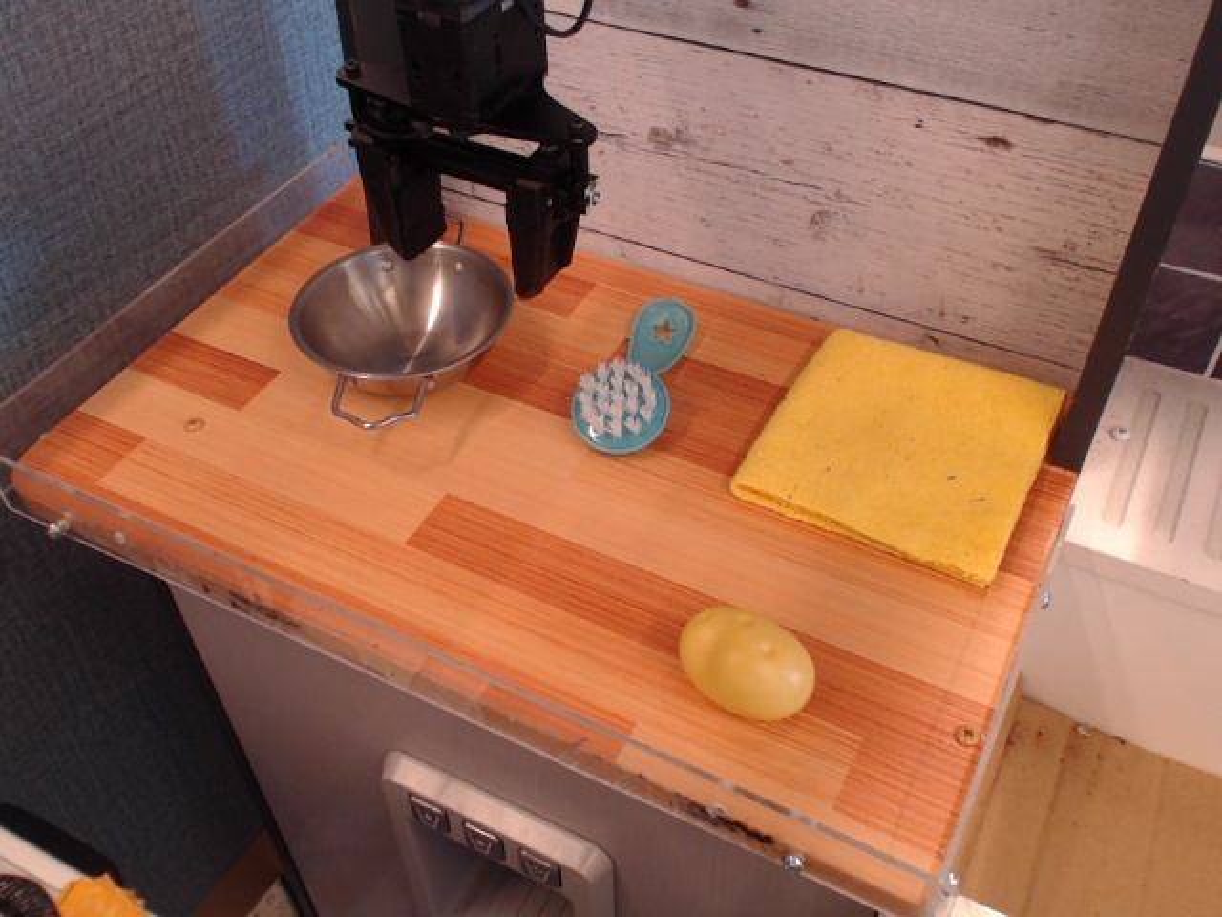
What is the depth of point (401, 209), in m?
0.432
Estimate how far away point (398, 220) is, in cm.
43.3
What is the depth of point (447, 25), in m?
0.364
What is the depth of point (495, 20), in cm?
37.4
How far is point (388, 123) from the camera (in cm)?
41.5
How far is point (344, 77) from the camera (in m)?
0.409
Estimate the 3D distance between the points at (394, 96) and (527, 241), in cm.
6.7
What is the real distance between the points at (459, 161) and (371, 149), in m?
0.032
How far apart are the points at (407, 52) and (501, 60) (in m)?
0.031
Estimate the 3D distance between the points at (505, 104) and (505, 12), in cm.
3.0
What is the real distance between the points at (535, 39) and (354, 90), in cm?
6.7
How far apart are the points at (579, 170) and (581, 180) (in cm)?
0.4
